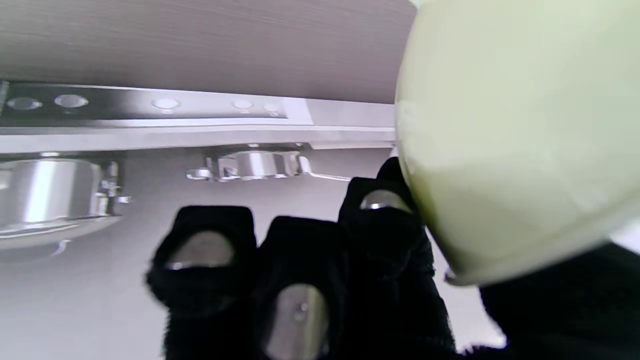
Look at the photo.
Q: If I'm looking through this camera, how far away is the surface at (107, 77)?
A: ~0.333 metres
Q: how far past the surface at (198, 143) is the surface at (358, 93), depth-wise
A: ~0.126 metres
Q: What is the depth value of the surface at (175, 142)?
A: ~0.350 metres
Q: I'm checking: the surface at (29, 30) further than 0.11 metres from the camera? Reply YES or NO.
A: YES
